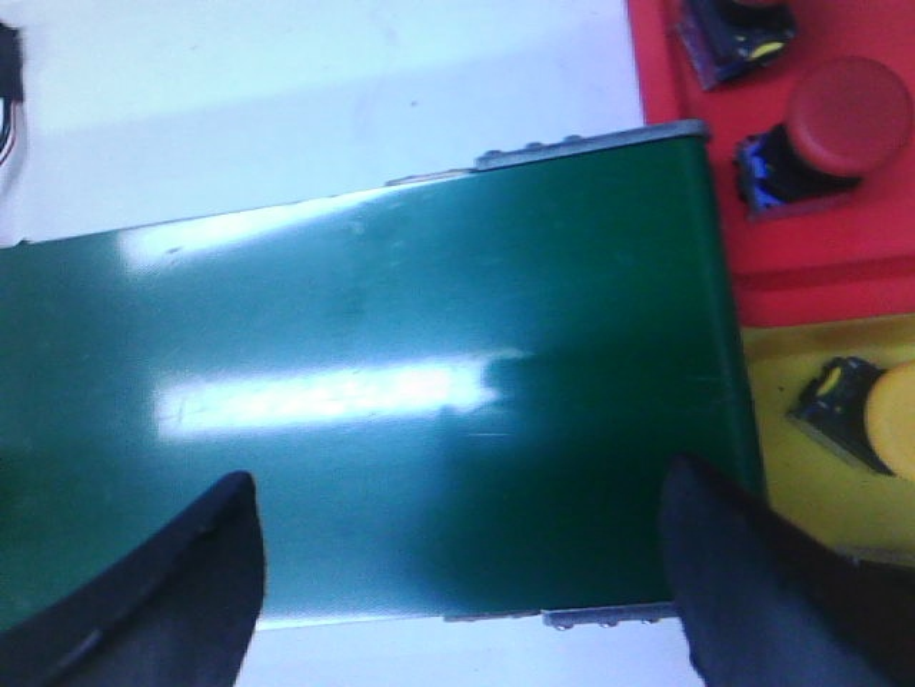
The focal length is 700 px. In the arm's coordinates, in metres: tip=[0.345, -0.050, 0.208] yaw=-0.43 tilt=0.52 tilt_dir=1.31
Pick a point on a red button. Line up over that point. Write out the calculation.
Red button: at (849, 108)
Spot straight below the gripper: (503, 478)
Error right in the image ≈ 0.112 m
Error up in the image ≈ 0.112 m
Image right, in the arm's axes = (cos(yaw), sin(yaw)) = (cos(-0.43), sin(-0.43)) = (0.909, -0.417)
Image up, in the arm's axes = (-sin(yaw), cos(yaw)) = (0.417, 0.909)
Move = error right × image right + error up × image up = 0.112 × (0.909, -0.417) + 0.112 × (0.417, 0.909) = (0.149, 0.055) m
New position = tip + move = (0.345, -0.050) + (0.149, 0.055) = (0.494, 0.005) m
Length of the move = √(0.149² + 0.055²) = 0.159 m
Already lined up (within 0.02 m)? 0.159 ≥ 0.02, so no
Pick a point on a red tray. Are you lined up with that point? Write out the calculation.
Red tray: at (839, 264)
Spot straight below the gripper: (503, 478)
Error right in the image ≈ 0.136 m
Error up in the image ≈ 0.080 m
Image right, in the arm's axes = (cos(yaw), sin(yaw)) = (cos(-0.43), sin(-0.43)) = (0.909, -0.417)
Image up, in the arm's axes = (-sin(yaw), cos(yaw)) = (0.417, 0.909)
Move = error right × image right + error up × image up = 0.136 × (0.909, -0.417) + 0.080 × (0.417, 0.909) = (0.157, 0.016) m
New position = tip + move = (0.345, -0.050) + (0.157, 0.016) = (0.502, -0.034) m
Length of the move = √(0.157² + 0.016²) = 0.158 m
Lined up (within 0.02 m)? 0.158 ≥ 0.02, so no
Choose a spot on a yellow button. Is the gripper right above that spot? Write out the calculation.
Yellow button: at (891, 400)
Spot straight below the gripper: (503, 478)
Error right in the image ≈ 0.118 m
Error up in the image ≈ 0.022 m
Image right, in the arm's axes = (cos(yaw), sin(yaw)) = (cos(-0.43), sin(-0.43)) = (0.909, -0.417)
Image up, in the arm's axes = (-sin(yaw), cos(yaw)) = (0.417, 0.909)
Move = error right × image right + error up × image up = 0.118 × (0.909, -0.417) + 0.022 × (0.417, 0.909) = (0.116, -0.029) m
New position = tip + move = (0.345, -0.050) + (0.116, -0.029) = (0.461, -0.079) m
Length of the move = √(0.116² + (-0.029)²) = 0.120 m
Lined up (within 0.02 m)? 0.120 ≥ 0.02, so no
